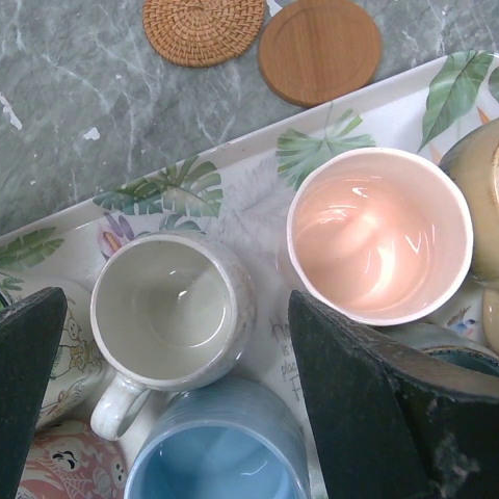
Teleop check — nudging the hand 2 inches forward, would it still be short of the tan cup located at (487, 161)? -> yes
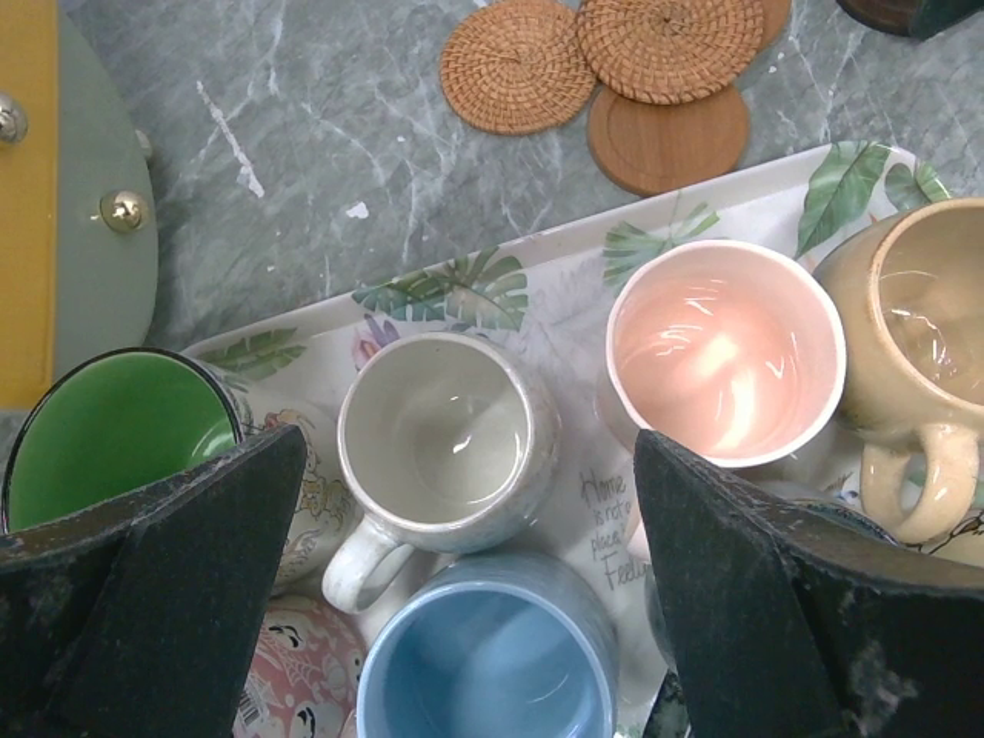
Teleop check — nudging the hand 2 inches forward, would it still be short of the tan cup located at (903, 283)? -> yes
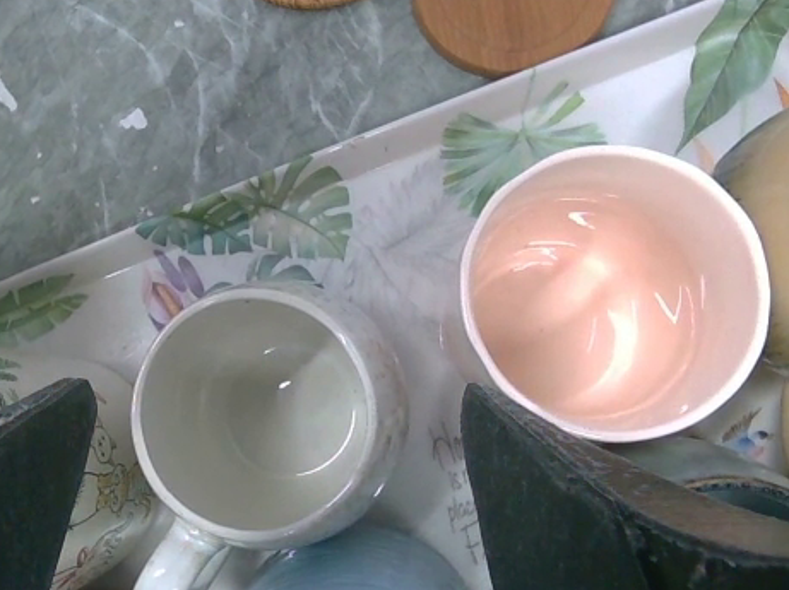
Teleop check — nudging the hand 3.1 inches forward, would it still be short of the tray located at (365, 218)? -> yes
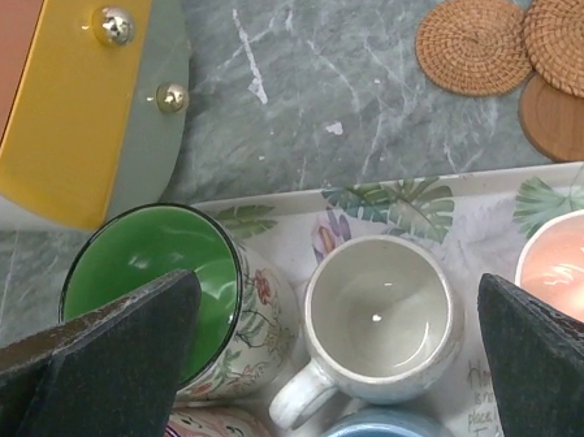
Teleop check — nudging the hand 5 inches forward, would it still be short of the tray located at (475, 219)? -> yes
